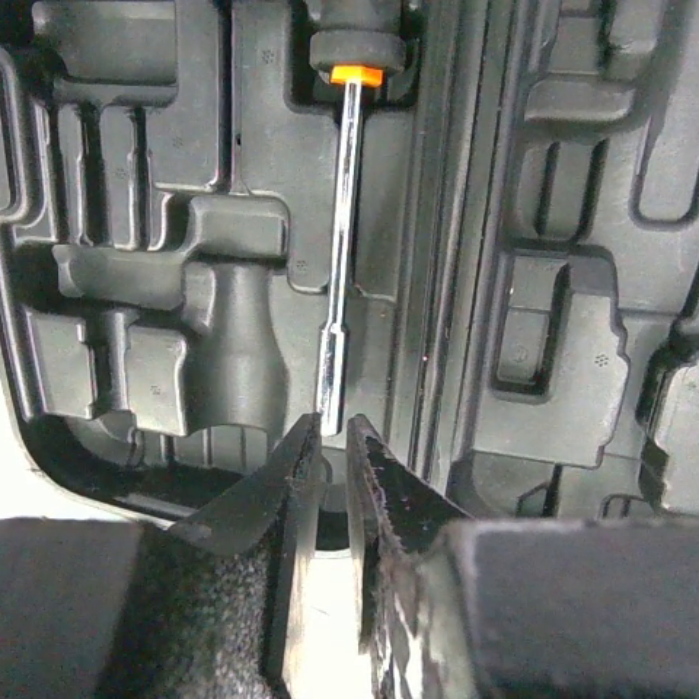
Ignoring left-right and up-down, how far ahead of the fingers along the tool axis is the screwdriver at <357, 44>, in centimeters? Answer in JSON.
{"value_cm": 7}
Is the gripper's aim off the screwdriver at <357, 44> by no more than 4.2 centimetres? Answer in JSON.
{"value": false}
